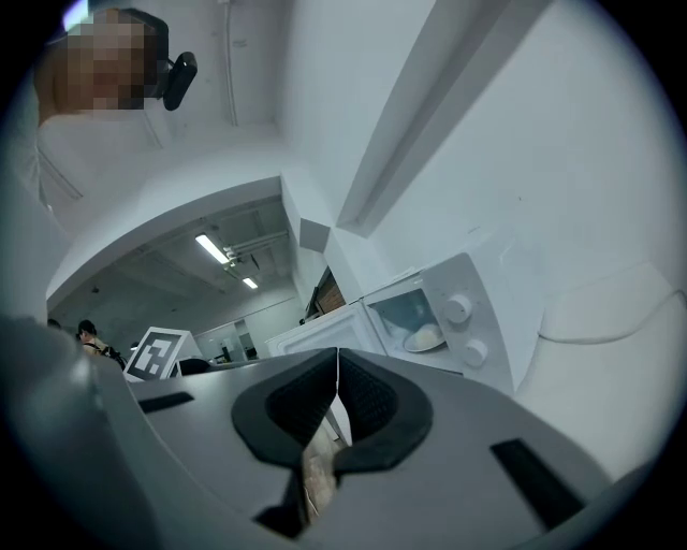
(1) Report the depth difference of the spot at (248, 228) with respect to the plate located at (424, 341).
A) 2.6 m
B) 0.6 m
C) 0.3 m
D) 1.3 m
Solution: A
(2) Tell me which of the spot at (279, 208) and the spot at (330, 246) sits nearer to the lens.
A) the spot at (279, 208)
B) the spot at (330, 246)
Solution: B
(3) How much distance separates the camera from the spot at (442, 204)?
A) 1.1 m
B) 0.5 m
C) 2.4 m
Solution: B
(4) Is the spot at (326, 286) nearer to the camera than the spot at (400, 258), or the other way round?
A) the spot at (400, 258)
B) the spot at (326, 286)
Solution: A
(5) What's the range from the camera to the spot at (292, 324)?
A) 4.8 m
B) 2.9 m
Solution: A
